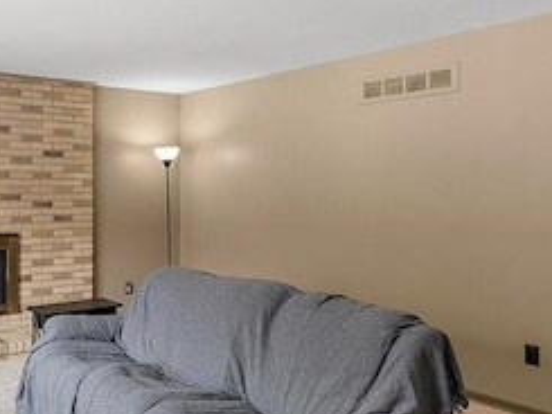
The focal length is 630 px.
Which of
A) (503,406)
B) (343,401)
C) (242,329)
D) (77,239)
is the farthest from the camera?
(77,239)

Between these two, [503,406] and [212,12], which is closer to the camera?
[212,12]

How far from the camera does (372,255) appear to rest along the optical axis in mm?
4764

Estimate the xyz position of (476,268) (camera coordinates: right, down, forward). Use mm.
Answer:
(1154, 373, 4256)

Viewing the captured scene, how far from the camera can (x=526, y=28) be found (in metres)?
4.01

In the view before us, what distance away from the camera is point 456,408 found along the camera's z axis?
99.0 inches

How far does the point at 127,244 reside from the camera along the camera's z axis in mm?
5867

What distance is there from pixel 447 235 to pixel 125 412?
8.41 ft

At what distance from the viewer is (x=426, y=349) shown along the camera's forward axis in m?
2.50

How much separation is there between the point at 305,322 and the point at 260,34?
2.03 m

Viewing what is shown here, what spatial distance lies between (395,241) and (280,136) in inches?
51.8

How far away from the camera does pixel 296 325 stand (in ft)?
9.29

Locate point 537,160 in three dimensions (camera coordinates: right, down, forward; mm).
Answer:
(1402, -268, 3998)

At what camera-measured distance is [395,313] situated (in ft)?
8.84

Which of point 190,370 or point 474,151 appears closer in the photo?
point 190,370

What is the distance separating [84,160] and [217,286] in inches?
106

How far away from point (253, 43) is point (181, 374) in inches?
90.2

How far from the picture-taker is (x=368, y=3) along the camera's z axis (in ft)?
11.5

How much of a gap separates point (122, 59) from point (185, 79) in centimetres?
100

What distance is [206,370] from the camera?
297 cm

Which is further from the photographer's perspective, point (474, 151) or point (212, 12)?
point (474, 151)

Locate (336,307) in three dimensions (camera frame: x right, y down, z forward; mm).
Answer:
(224, 423, 2814)

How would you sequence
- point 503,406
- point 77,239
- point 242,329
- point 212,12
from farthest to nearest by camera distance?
point 77,239 → point 503,406 → point 212,12 → point 242,329
